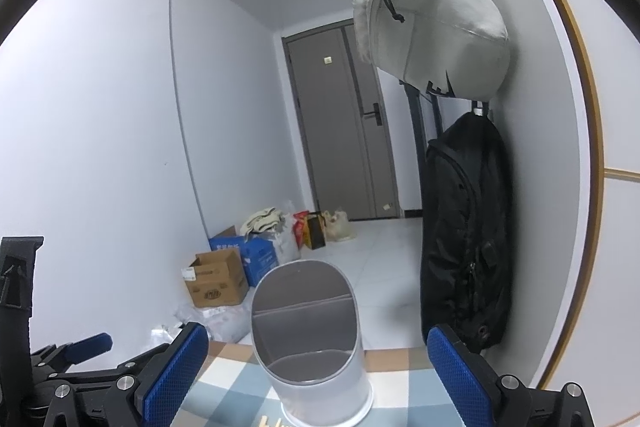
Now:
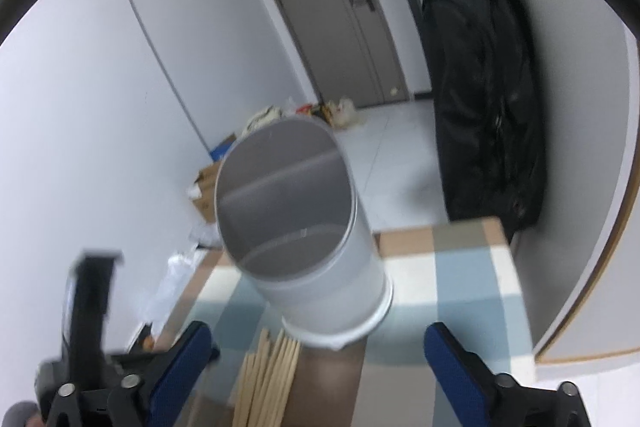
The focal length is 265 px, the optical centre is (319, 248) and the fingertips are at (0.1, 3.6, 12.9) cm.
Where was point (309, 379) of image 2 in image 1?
out of view
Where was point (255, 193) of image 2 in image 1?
[283, 316]
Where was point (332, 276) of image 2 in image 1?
[333, 385]
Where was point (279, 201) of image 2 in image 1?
[299, 325]
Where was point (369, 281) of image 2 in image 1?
[359, 391]
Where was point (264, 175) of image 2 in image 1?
[288, 301]
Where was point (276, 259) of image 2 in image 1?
[292, 367]
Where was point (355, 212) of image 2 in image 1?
[358, 343]
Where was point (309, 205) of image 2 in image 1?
[321, 331]
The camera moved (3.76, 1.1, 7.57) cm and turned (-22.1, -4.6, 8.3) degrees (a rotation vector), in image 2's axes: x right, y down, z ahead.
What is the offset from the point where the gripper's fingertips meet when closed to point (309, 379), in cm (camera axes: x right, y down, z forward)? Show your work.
Match in image 1: out of view, so can't triangulate
Estimated depth ≈ 21.6 cm
Right of the camera ≈ -0.9 cm
Down from the camera ≈ 11.7 cm
Offset = (right, down, depth) − fingertips = (-0.9, 11.7, 21.6) − (0.1, 3.6, 12.9) = (-1.0, 8.1, 8.7) cm
Between the fingers? no
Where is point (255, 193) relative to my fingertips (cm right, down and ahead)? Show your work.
Match in image 1: (283, 316)
Lens distortion: small
With the camera's turn undone = (283, 316) rotated by (22.1, 4.6, -8.3) degrees = (308, 215)
Shift in x = 308 − 255 = 53 px
Pixels from centre = 308 − 319 = -11 px
Depth = (focal length × move right − pixels from centre × move ahead) ÷ shift = (265 × 3.76 − (-11) × 7.57) ÷ 53 = (996.4 − (-83.27)) ÷ 53 = 1079.67 ÷ 53 = 20.4 cm
Right of the camera ≈ -5.1 cm
Down from the camera ≈ -4.3 cm
Offset = (right, down, depth) − fingertips = (-5.1, -4.3, 20.4) − (0.1, 3.6, 12.9) = (-5.2, -7.9, 7.5) cm
Between the fingers? no
